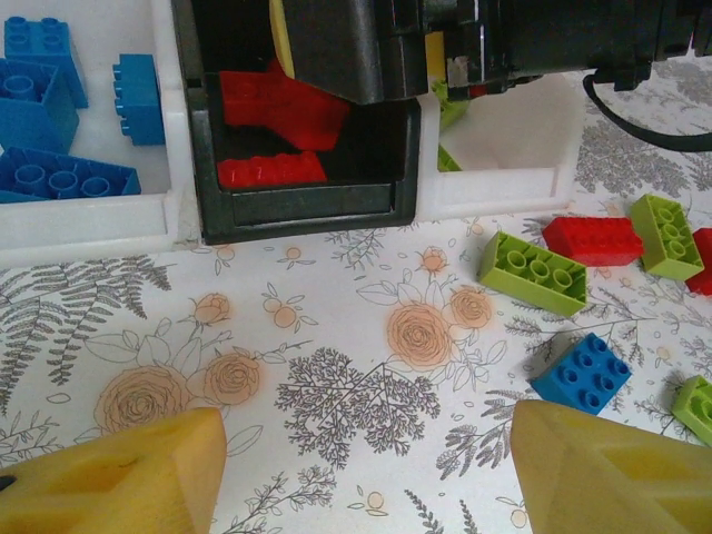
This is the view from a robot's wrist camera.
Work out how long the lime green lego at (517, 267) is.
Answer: 6.7cm
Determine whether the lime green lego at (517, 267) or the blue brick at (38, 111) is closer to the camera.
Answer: the blue brick
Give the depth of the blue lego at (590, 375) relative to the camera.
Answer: 24.2cm
